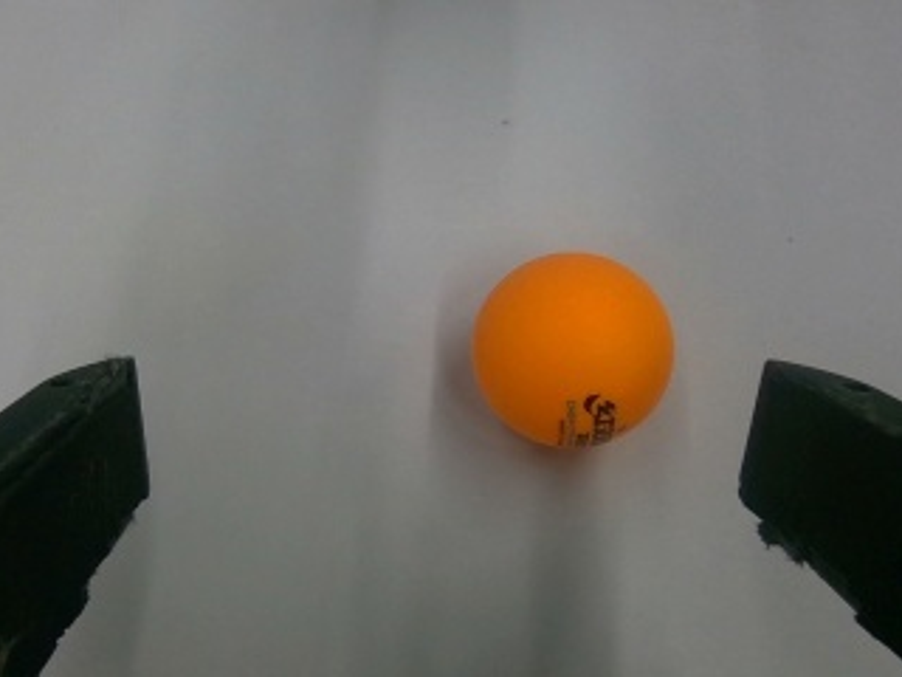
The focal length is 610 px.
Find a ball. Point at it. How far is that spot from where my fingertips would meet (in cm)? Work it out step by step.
Where the fingertips would meet: at (444, 374), depth ≈ 11.2 cm
Ball: at (573, 348), depth ≈ 11.4 cm
Forward = object depth - fingertip depth = 11.4 - 11.2 = 0.2 cm
Right of the fingertips ≈ 2.4 cm
Down from the fingertips ≈ -0.5 cm
Straight-line distance = √(forward² + right² + down²) = √(0.2² + 2.4² + (-0.5)²) = 2.5 cm
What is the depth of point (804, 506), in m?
0.081
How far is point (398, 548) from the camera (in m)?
0.140
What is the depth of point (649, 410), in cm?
11.8
